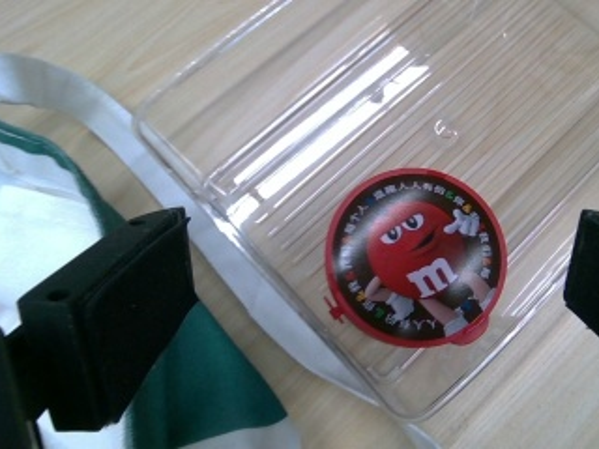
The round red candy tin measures 0.063 metres across.
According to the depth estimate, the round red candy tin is 0.141 metres from the camera.
